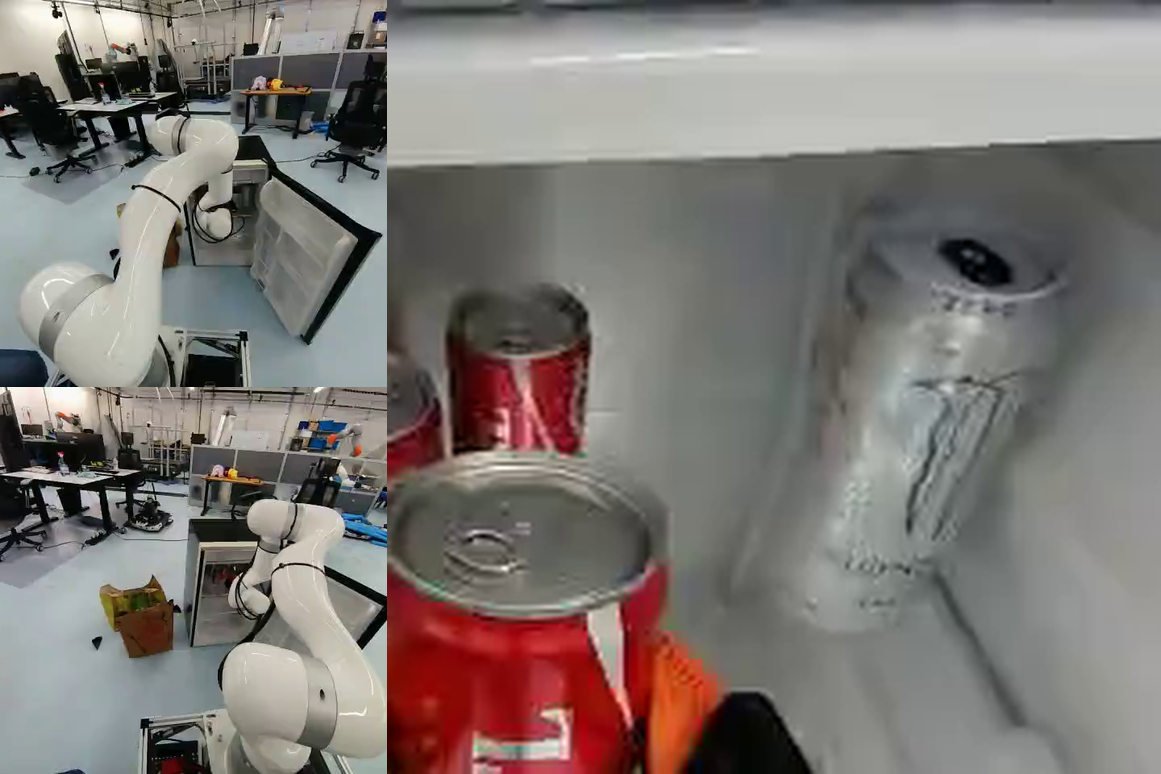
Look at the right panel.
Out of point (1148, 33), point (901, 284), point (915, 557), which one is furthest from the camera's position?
point (915, 557)

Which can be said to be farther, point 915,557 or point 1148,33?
point 915,557

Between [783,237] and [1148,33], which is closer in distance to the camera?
[1148,33]

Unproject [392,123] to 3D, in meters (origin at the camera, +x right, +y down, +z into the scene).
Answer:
(-0.052, -0.038, 0.117)

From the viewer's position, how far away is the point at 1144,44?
0.15 meters

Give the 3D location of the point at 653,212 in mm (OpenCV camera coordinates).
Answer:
(-53, -74, 388)

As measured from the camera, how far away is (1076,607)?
1.085 ft

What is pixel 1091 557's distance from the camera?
32.5 cm

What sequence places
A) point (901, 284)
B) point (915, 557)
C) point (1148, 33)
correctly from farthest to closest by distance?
1. point (915, 557)
2. point (901, 284)
3. point (1148, 33)

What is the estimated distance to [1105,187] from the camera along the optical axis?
1.062 ft

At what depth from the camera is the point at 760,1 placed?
0.430ft

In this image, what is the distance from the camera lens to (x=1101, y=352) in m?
0.32

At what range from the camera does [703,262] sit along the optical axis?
406 mm

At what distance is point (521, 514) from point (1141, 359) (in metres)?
0.21

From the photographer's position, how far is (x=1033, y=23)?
0.465 ft

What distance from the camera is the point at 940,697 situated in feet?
1.20

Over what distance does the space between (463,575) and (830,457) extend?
0.655 ft

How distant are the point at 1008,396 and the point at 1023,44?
0.19 meters

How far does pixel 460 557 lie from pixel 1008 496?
0.823 ft

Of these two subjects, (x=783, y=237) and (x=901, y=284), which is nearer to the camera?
(x=901, y=284)

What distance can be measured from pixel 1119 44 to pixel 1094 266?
19.0cm

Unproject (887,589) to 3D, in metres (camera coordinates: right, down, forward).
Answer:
(0.044, 0.083, 0.367)

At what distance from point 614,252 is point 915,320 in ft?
0.48
